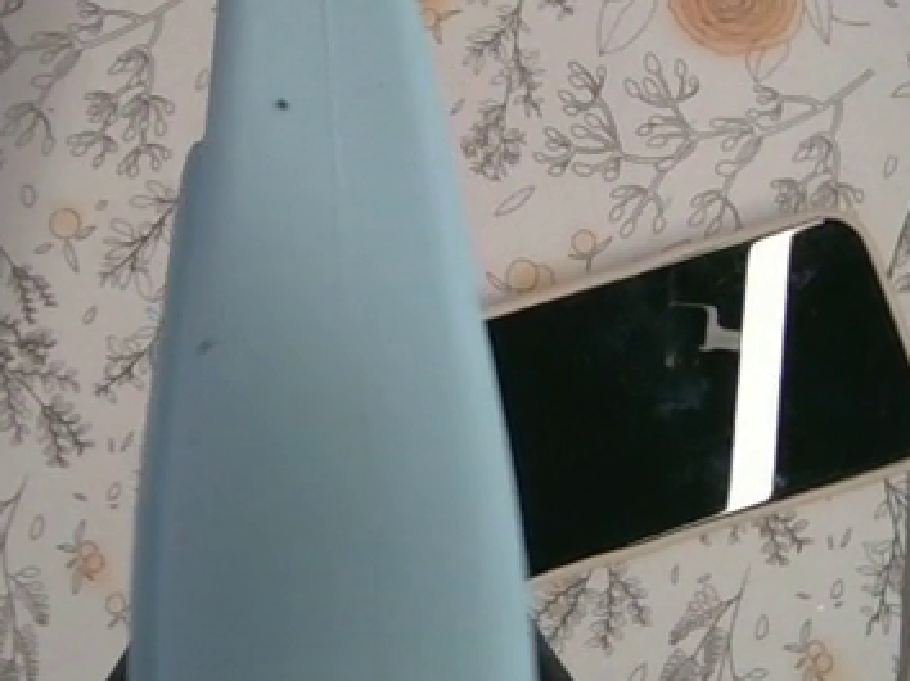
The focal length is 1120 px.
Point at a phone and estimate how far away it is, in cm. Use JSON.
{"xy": [708, 373], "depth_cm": 30.6}
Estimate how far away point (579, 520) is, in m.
0.300
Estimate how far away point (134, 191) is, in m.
0.327
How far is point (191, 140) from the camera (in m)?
0.328
